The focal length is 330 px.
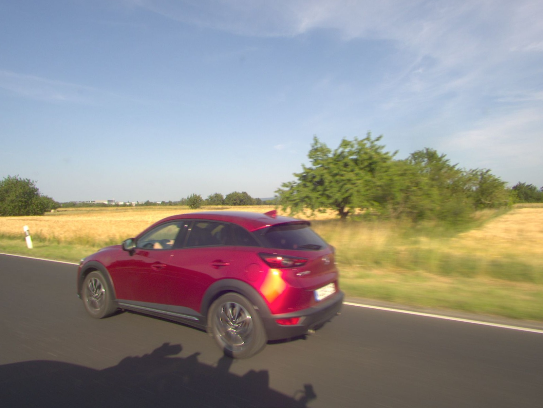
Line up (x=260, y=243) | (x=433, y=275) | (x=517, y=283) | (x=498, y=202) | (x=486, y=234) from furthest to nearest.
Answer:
(x=498, y=202) > (x=486, y=234) > (x=433, y=275) > (x=517, y=283) > (x=260, y=243)

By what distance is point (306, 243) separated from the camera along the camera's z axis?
327cm

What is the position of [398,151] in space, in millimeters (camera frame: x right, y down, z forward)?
(7758, -3096, 20430)

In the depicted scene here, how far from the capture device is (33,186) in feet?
212

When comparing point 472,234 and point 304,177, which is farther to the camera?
point 304,177

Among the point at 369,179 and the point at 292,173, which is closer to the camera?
the point at 369,179

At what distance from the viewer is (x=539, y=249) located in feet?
36.7

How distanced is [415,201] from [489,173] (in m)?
25.8

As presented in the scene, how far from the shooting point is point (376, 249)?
31.1 ft

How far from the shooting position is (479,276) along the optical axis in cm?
776

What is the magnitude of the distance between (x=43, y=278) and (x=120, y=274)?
3.97 m

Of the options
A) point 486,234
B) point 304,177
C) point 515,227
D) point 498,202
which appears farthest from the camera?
point 498,202

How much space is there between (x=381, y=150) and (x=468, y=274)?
1436 centimetres

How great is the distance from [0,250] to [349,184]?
51.2 feet

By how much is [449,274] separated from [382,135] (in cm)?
1097

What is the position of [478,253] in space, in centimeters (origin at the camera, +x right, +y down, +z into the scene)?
(577, 132, 928)

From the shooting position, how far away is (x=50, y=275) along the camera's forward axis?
316 inches

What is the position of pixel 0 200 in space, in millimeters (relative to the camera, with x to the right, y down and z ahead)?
(-50859, -585, 62668)

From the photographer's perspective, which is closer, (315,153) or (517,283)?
(517,283)

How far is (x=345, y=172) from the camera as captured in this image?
17844 millimetres

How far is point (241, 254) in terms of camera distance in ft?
11.5

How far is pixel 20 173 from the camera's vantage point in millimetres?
61171

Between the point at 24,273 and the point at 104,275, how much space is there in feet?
17.5
